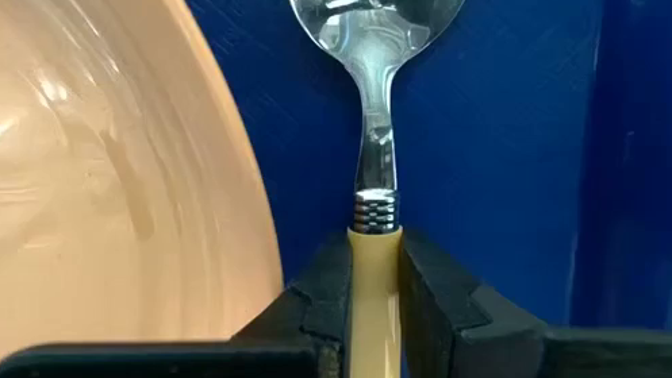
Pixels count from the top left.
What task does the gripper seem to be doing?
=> It seems to be picking up or putting down a spoon by its handle.
How far from the camera would you say pixel (315, 66) is? Use a full sentence.
=> Pixel (315, 66) lies at roughly 10.1 centimetres from the camera.
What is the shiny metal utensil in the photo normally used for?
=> It is normally used for eating, scooping or stirring food.
Distance of the tray floor @ (523, 132) from the lens? Use a full sentence.
=> Seen from the camera, the tray floor @ (523, 132) lies at a depth of 11.0 centimetres.
In this picture, how far from the camera is pixel (298, 85)? Use a full sentence.
=> Seen from the camera, pixel (298, 85) lies at a depth of 10.3 centimetres.
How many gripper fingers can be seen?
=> Two
In this picture, how far from the camera is the spoon @ (376, 132)? Use a full sentence.
=> The depth at the spoon @ (376, 132) is 9.7 centimetres.
